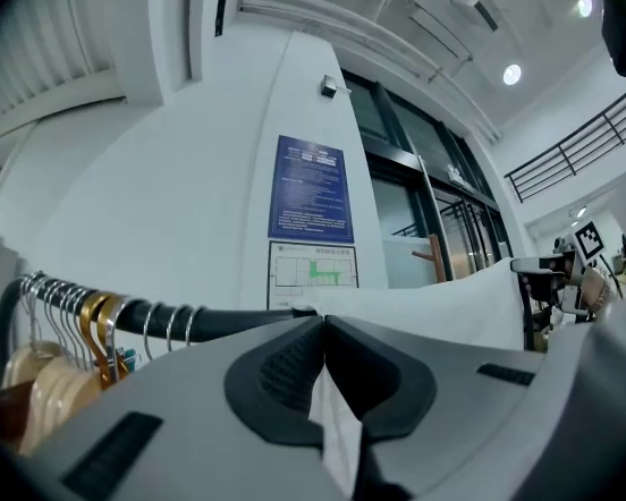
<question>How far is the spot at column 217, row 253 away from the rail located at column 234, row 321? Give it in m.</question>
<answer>Roughly 0.415 m.</answer>
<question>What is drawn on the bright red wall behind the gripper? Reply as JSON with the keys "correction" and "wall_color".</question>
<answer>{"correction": "The wall behind the gripper is not bright red.", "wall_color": "white"}</answer>
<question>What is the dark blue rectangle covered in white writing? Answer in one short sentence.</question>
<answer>It is a sign mounted on the wall.</answer>
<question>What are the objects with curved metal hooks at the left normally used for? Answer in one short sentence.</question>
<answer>They are normally used for hanging up clothes.</answer>
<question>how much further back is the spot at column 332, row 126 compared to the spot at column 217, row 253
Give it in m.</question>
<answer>By about 0.285 m.</answer>
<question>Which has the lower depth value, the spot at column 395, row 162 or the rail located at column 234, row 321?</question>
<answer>The rail located at column 234, row 321 is closer to the camera.</answer>
